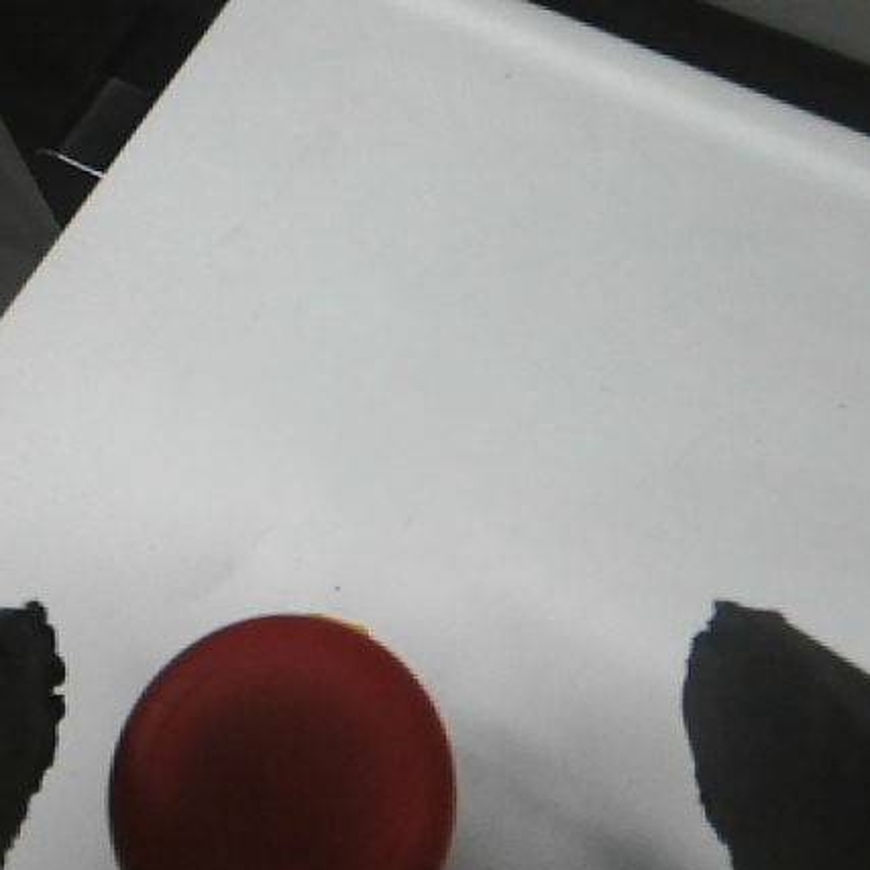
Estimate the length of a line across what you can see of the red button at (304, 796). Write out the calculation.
True span ≈ 3.8 cm
Edge pixels: (111, 796), (453, 796)
Apparent span = 453 - 111 = 342 px
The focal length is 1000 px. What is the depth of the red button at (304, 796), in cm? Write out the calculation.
Distance = focal length · true span / apparent span = 1000 · 3.8 / 342 = 11.1 cm
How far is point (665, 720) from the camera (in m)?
0.185
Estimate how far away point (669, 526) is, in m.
0.198
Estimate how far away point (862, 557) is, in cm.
19.6
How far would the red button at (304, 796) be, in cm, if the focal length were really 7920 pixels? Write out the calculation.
Distance = focal length · true span / apparent span = 7920 · 3.8 / 342 = 88.0 cm
